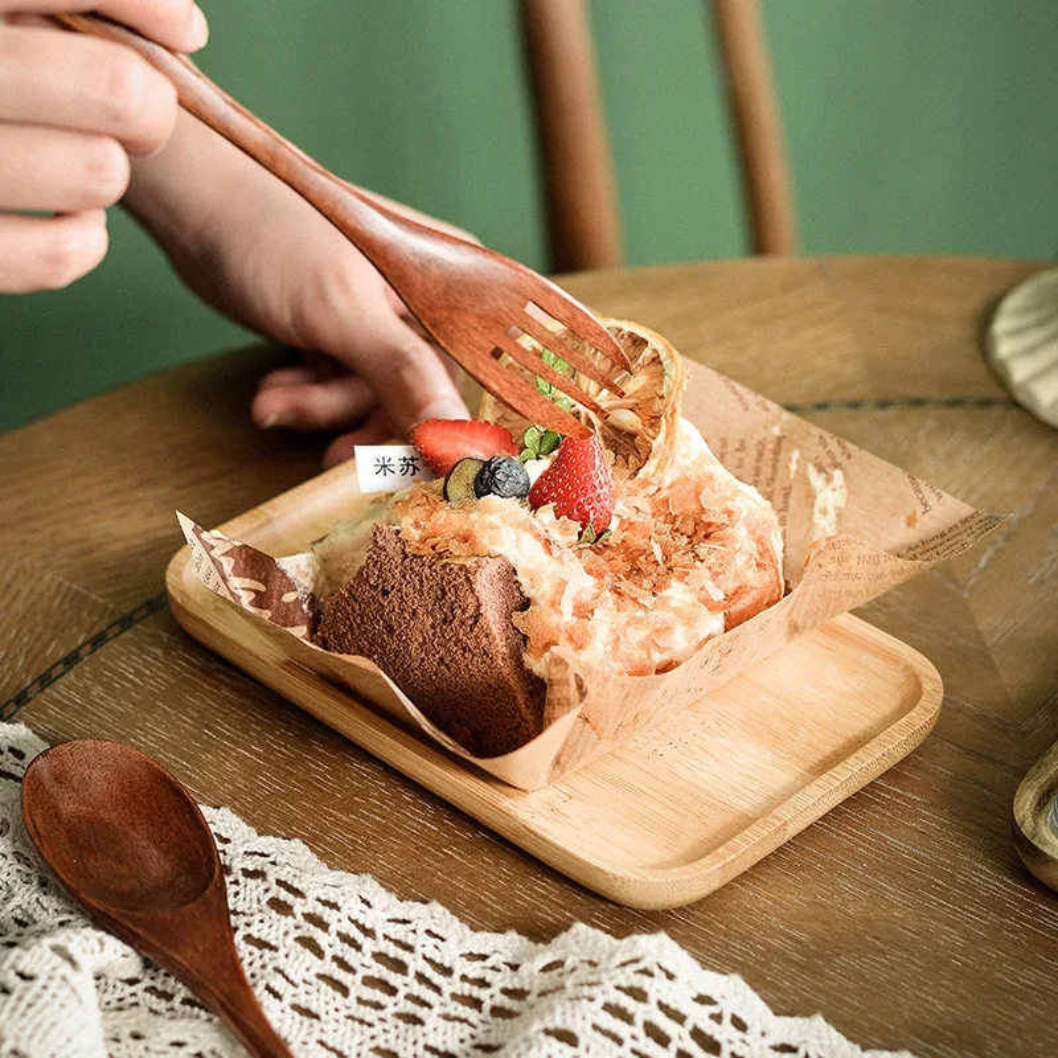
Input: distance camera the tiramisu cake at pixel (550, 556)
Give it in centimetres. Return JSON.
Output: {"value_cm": 57.3}
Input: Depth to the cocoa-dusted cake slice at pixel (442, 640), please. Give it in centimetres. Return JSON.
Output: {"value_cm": 56.5}
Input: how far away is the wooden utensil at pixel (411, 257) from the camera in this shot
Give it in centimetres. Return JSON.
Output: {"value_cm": 60.9}
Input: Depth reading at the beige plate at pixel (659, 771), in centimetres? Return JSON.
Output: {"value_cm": 56.2}
